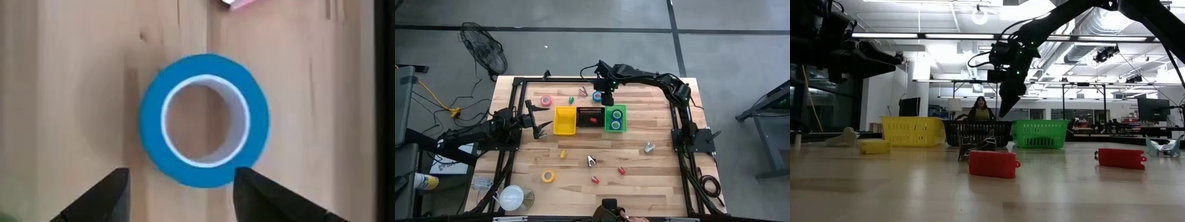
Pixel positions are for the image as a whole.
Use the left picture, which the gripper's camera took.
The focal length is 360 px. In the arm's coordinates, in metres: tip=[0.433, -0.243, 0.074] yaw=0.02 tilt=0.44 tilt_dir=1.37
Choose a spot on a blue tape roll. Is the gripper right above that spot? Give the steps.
Blue tape roll: at (204, 120)
Spot straight below the gripper: (164, 170)
Error right in the image ~ 0.023 m
Error up in the image ~ 0.025 m
Image right, in the arm's axes = (cos(yaw), sin(yaw)) = (cos(0.02), sin(0.02)) = (1.000, 0.020)
Image up, in the arm's axes = (-sin(yaw), cos(yaw)) = (-0.020, 1.000)
Move = error right * image right + error up * image up = 0.023 * (1.000, 0.020) + 0.025 * (-0.020, 1.000) = (0.022, 0.025) m
New position = tip + move = (0.433, -0.243) + (0.022, 0.025) = (0.455, -0.218) m
Length of the move = sqrt(0.022**2 + 0.025**2) = 0.033 m
Lined up (within 0.02 m)? 0.033 >= 0.02, so no
